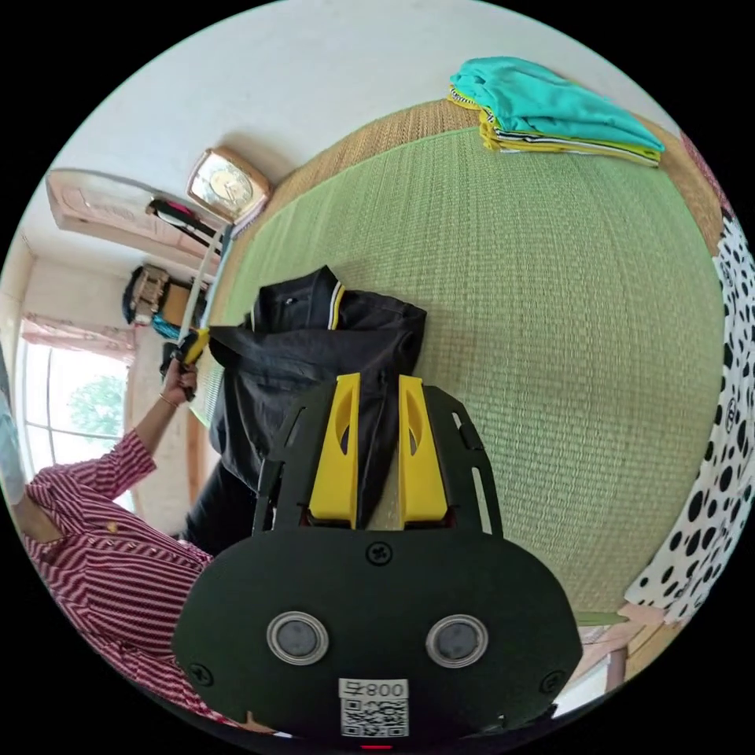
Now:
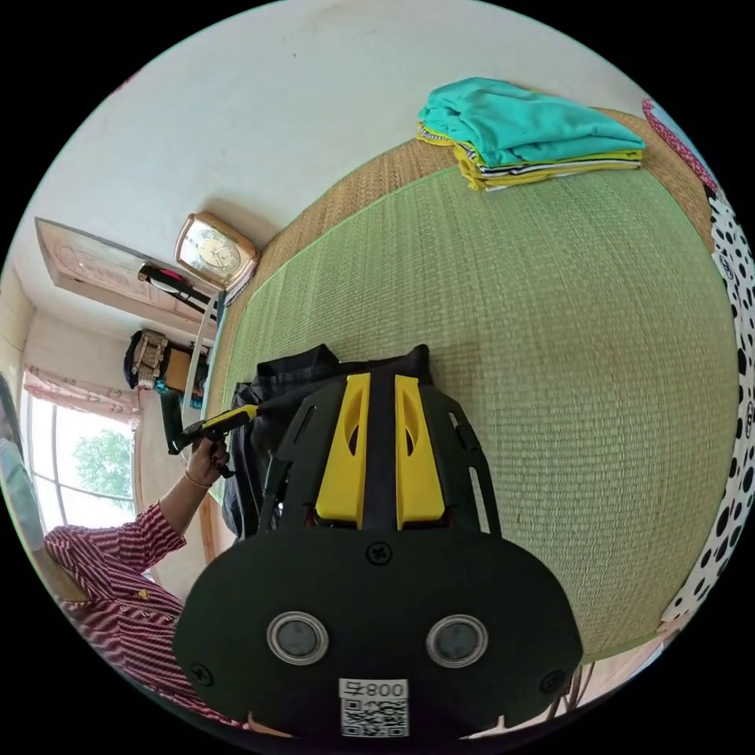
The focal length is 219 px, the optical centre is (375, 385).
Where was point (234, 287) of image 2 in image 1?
[243, 220]
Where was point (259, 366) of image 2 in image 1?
[262, 289]
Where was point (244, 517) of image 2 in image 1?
[230, 435]
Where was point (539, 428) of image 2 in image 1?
[514, 349]
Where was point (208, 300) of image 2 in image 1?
[214, 233]
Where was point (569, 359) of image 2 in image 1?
[549, 295]
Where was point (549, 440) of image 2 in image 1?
[522, 362]
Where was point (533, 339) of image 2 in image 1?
[518, 274]
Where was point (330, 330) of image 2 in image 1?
[334, 256]
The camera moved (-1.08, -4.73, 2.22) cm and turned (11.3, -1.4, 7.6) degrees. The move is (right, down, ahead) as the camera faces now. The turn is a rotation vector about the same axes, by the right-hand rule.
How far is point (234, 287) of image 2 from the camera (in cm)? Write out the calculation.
Match in image 1: (243, 220)
Lens distortion: too large to triangulate
Depth: about 75.9 cm
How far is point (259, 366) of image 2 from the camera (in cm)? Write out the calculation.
Match in image 1: (262, 289)
Lens distortion: too large to triangulate
Depth: about 40.5 cm
